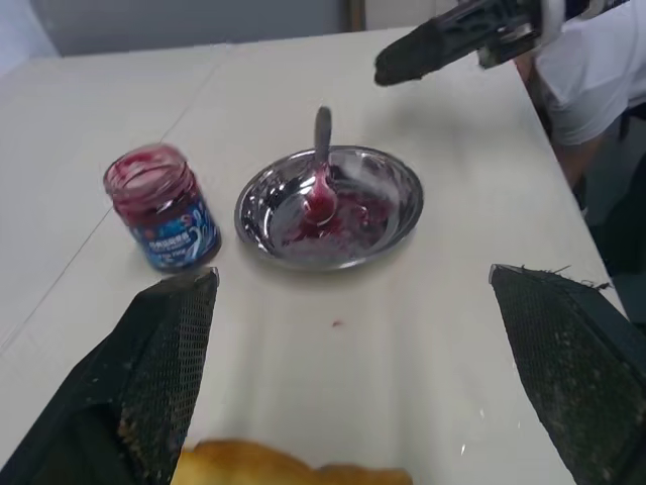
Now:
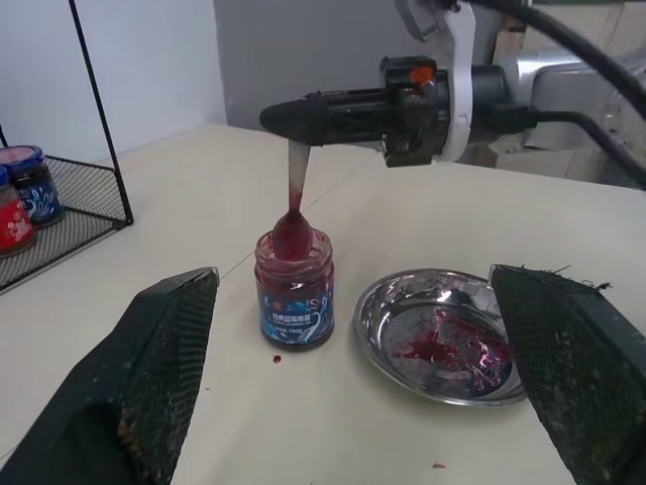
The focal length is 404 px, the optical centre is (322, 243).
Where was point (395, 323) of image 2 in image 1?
[279, 214]
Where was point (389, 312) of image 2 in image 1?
[269, 206]
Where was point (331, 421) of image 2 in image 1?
[238, 321]
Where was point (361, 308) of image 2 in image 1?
[240, 211]
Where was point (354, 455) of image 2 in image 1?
[265, 341]
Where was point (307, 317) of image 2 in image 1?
[185, 235]
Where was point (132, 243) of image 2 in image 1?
out of view
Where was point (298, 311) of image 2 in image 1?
[172, 232]
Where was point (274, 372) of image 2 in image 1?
hidden
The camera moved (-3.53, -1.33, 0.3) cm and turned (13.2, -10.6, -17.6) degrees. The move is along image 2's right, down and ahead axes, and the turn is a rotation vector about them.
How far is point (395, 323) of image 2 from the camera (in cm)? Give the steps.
Match in image 1: (279, 214)
Lens distortion: small
Corrected for the turn = (279, 214) rotated by (-13.2, 10.6, 17.6) degrees = (350, 306)
Parallax in x = 350 - 395 = -45 px
Pixels from centre = 350 - 322 = 28 px
Depth = (focal length * move right - pixels from centre * move ahead) / parallax = (404 * (-3.53) - 28 * 0.3) / (-45) = (-1426.12 - 8.4) / (-45) = -1434.52 / (-45) = 31.9 cm
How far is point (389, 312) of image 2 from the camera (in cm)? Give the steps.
Match in image 1: (269, 206)
Lens distortion: small
Corrected for the turn = (269, 206) rotated by (-13.2, 10.6, 17.6) degrees = (343, 295)
Parallax in x = 343 - 389 = -46 px
Pixels from centre = 343 - 322 = 21 px
Depth = (focal length * move right - pixels from centre * move ahead) / parallax = (404 * (-3.53) - 21 * 0.3) / (-46) = (-1426.12 - 6.3) / (-46) = -1432.42 / (-46) = 31.1 cm
